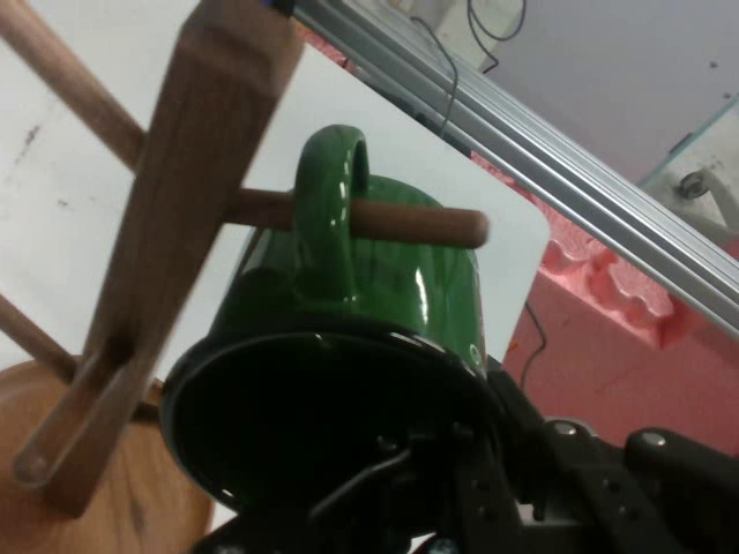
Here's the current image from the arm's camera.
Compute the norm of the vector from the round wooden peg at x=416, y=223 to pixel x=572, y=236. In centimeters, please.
The distance is about 93 cm.

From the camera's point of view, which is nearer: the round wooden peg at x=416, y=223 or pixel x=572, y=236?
The nearer one is the round wooden peg at x=416, y=223.

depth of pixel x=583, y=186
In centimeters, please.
Pixel x=583, y=186 sits about 86 cm away.

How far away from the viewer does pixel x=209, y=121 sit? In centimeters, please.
I'd say 14 cm.

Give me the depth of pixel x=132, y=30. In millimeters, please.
It's 580 mm away.

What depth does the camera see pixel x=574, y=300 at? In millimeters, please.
1028 mm.

